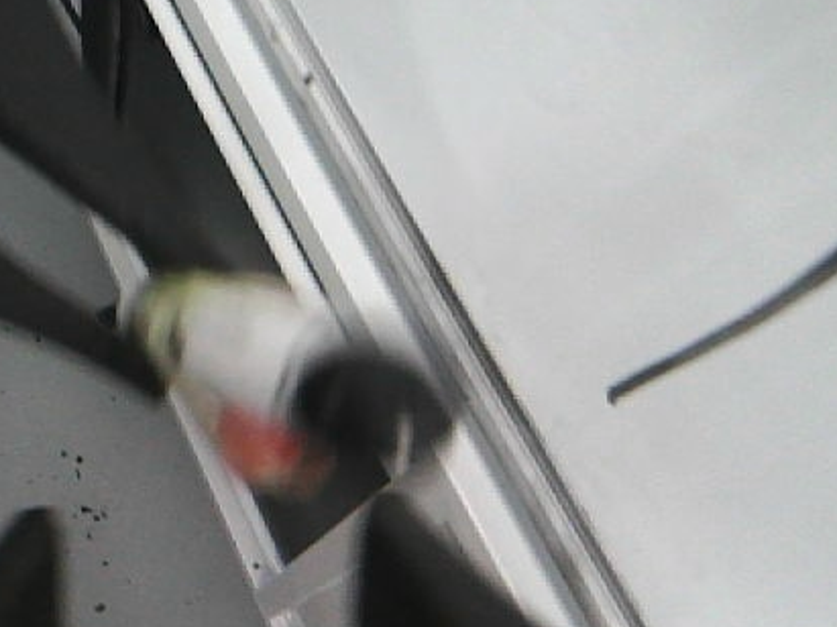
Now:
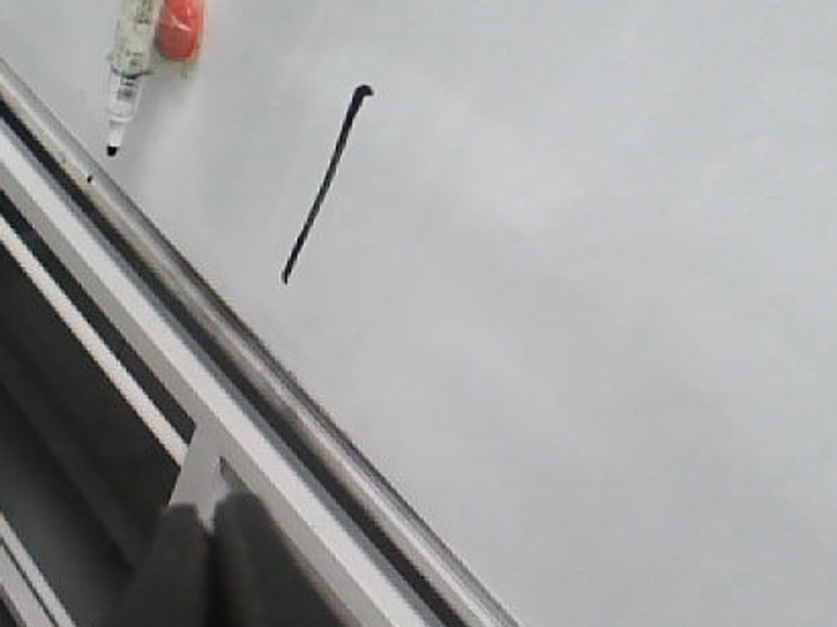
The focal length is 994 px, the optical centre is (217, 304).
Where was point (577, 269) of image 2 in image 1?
out of view
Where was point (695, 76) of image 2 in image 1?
out of view
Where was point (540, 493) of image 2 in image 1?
out of view
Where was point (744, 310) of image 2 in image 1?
out of view
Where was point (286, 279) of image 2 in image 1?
[613, 399]
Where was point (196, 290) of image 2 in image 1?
[449, 315]
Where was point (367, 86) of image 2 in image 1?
out of view
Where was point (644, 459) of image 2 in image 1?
out of view
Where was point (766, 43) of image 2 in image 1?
out of view
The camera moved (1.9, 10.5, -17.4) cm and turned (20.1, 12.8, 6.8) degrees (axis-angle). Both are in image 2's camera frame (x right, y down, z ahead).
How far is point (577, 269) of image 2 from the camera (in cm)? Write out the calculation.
In image 1: out of view, so can't triangulate
Estimated depth: about 29.2 cm
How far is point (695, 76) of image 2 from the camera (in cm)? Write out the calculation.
In image 1: out of view, so can't triangulate
Estimated depth: about 25.0 cm
